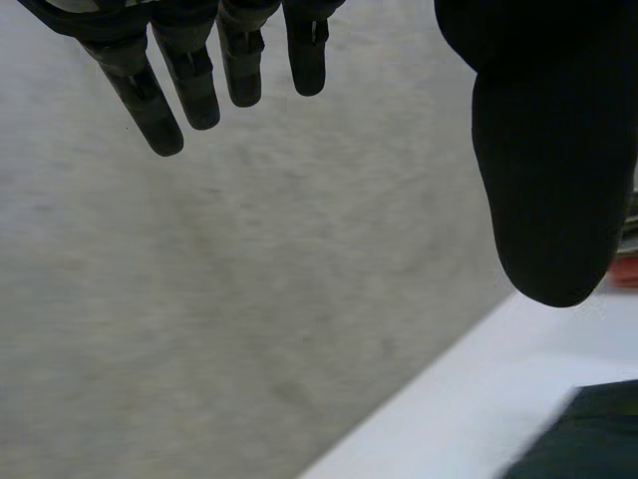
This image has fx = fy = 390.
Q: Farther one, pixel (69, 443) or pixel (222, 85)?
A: pixel (222, 85)
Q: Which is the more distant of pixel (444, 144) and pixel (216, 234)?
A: pixel (444, 144)
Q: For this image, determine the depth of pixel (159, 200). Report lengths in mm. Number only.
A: 565
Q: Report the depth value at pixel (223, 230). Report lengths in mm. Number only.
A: 592
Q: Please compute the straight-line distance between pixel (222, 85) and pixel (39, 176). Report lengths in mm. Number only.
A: 302
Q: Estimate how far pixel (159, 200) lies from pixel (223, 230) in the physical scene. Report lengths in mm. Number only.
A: 100
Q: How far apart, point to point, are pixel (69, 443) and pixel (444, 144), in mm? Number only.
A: 794
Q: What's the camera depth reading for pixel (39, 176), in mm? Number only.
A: 511
